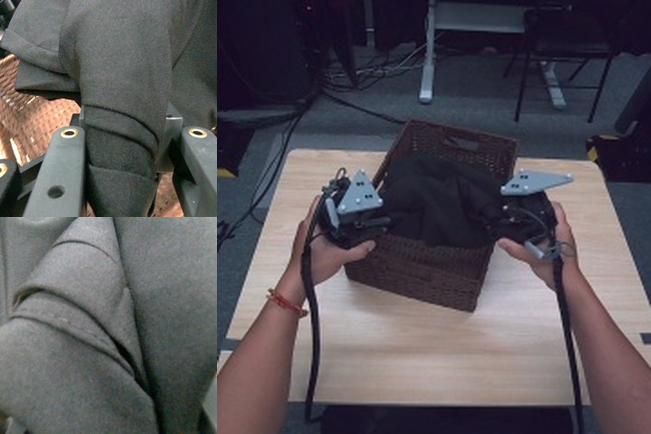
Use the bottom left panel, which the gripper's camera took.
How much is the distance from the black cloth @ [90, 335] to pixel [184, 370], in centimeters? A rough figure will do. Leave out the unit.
3
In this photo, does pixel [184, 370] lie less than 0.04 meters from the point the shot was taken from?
no
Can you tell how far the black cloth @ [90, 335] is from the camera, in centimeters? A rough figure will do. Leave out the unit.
6
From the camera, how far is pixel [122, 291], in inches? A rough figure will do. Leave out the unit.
3
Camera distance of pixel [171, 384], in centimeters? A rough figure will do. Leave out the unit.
6
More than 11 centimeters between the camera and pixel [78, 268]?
no
